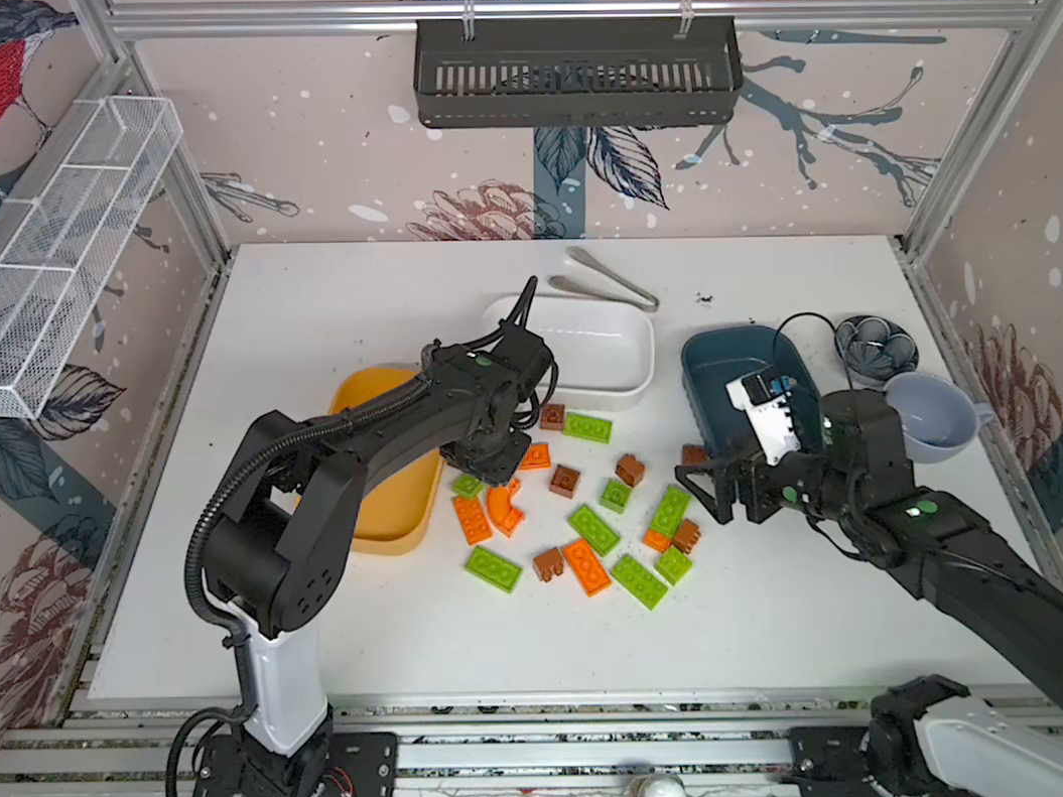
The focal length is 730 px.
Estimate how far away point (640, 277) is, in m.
1.21
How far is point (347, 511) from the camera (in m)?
0.51
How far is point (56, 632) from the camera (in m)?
0.87
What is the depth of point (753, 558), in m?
0.90
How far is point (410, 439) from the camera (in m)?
0.59
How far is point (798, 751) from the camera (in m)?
0.75
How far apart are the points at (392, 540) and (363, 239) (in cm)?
59.8
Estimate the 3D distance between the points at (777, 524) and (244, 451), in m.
0.52
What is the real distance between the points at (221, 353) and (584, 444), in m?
0.57
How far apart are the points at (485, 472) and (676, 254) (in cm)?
56.3
